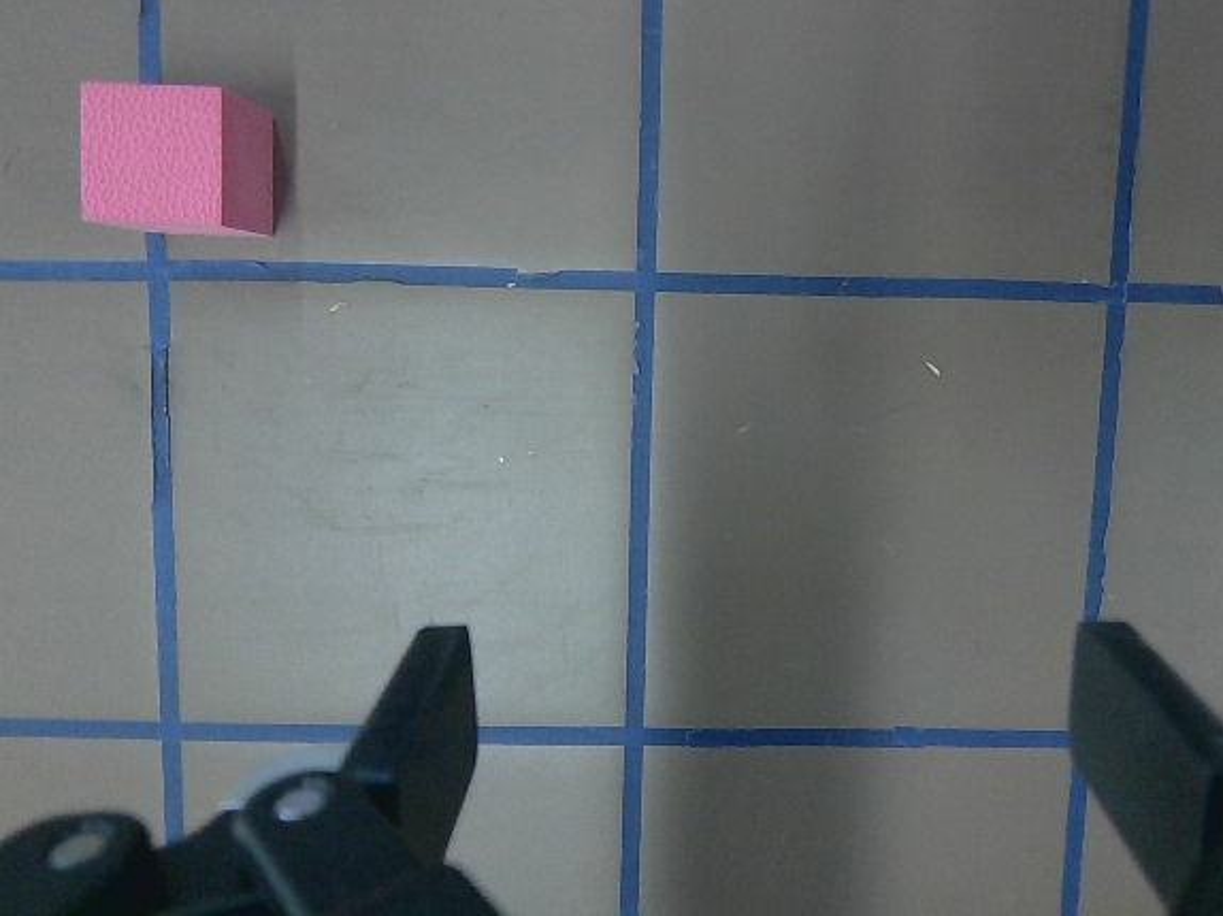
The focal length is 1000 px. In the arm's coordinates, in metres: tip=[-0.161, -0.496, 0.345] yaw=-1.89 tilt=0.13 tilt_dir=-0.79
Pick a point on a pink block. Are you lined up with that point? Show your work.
Pink block: pixel (177, 158)
Going straight down, the gripper lands at: (698, 413)
Gap right in the image ≈ -0.223 m
Gap up in the image ≈ 0.121 m
Image right, in the arm's axes = (cos(yaw), sin(yaw)) = (cos(-1.89), sin(-1.89)) = (-0.314, -0.949)
Image up, in the arm's axes = (-sin(yaw), cos(yaw)) = (0.949, -0.314)
Move = gap right · image right + gap up · image up = -0.223 · (-0.314, -0.949) + 0.121 · (0.949, -0.314) = (0.185, 0.174) m
New position = tip + move = (-0.161, -0.496) + (0.185, 0.174) = (0.024, -0.322) m
Length of the move = √(0.185² + 0.174²) = 0.254 m
Lined up (within 0.02 m)? 0.254 ≥ 0.02, so no
